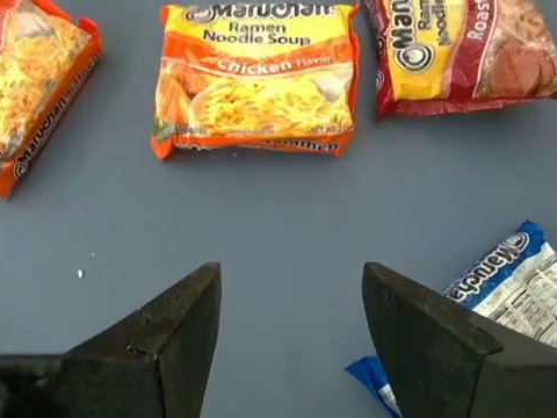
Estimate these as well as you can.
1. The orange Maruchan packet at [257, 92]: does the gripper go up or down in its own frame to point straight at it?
Up
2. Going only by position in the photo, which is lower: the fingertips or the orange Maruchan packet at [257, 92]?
The fingertips
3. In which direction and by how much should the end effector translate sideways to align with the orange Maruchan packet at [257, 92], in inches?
Left: 0.5 in
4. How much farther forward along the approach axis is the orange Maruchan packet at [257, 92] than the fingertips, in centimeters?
13.9 cm
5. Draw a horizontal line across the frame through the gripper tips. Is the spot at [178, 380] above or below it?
Below
